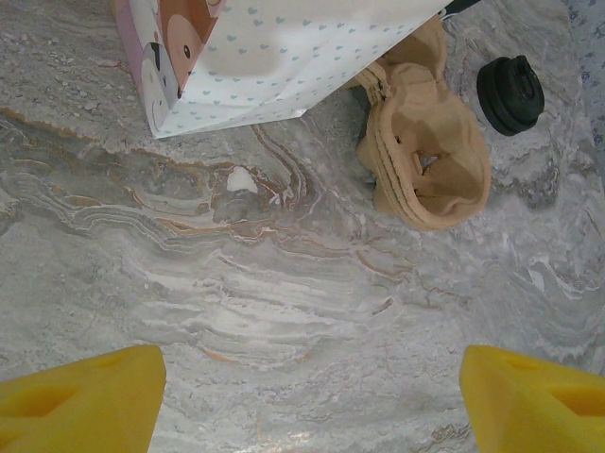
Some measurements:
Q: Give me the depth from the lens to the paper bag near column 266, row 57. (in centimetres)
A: Maybe 15.9 centimetres.
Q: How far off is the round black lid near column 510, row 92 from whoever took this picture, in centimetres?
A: About 39.7 centimetres from the camera.
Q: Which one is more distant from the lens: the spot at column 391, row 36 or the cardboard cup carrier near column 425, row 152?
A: The cardboard cup carrier near column 425, row 152 is deeper.
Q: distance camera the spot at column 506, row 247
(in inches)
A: About 15.7 inches from the camera.
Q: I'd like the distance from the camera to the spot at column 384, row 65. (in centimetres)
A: Roughly 27.7 centimetres.
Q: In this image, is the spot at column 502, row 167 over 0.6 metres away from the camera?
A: Nope
